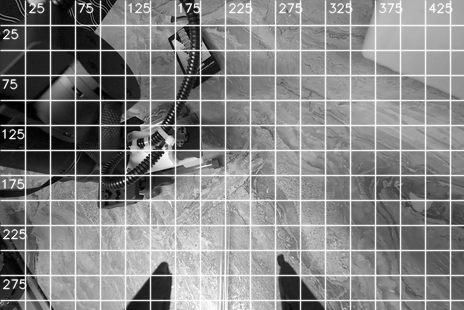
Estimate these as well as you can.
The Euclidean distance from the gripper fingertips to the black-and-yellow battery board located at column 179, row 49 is 422 mm.
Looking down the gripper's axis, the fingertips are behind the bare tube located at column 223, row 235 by 138 mm.
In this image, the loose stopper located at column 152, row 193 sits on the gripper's left.
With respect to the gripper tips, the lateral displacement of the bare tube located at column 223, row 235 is 6 mm left.
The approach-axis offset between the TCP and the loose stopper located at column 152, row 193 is 190 mm.
